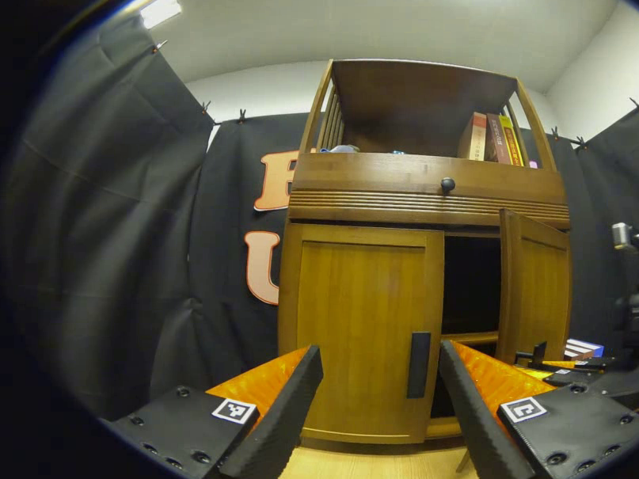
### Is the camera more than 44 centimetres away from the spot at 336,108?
Yes.

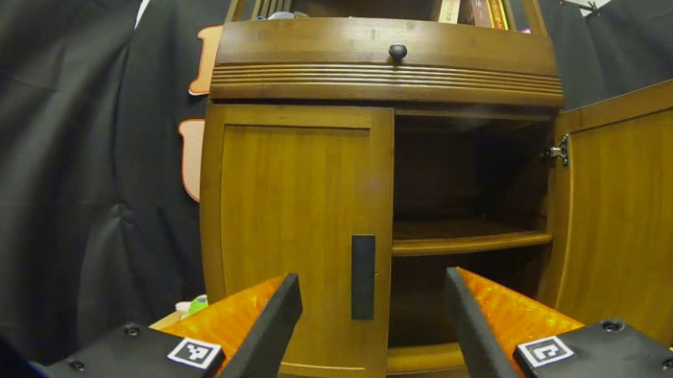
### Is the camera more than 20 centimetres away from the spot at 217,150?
Yes.

